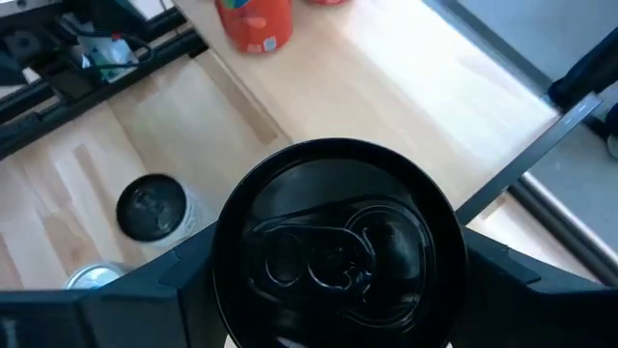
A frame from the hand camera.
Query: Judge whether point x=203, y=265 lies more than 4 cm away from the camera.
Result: Yes.
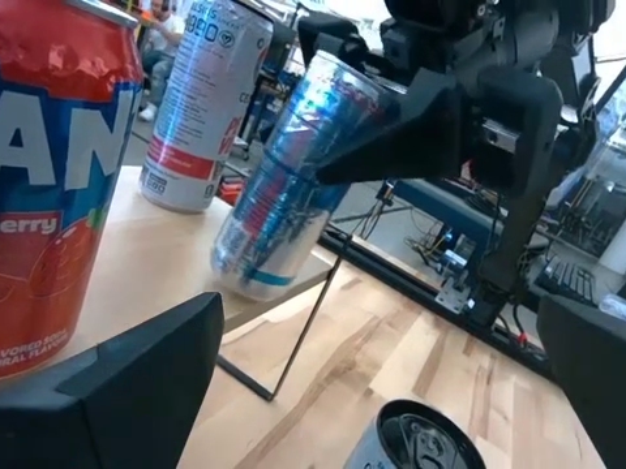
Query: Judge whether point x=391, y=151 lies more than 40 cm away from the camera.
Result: No.
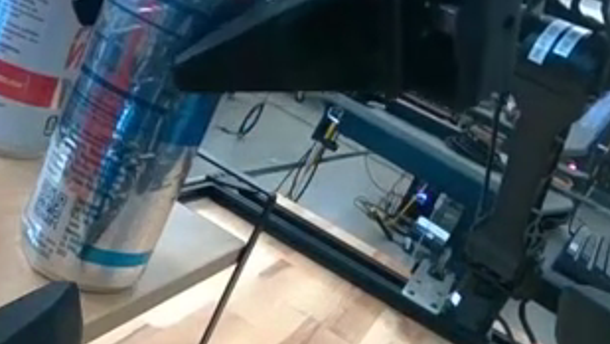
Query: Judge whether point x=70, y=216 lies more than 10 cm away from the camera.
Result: Yes.
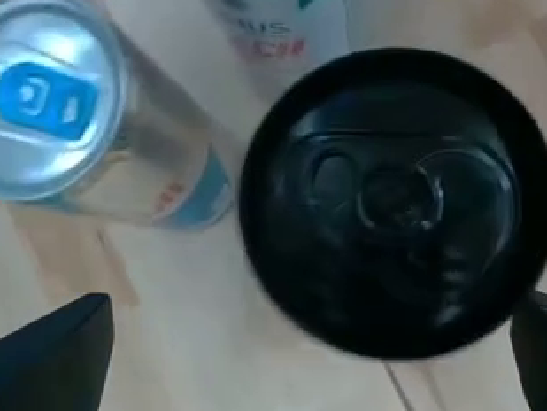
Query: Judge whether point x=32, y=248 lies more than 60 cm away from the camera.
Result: No.
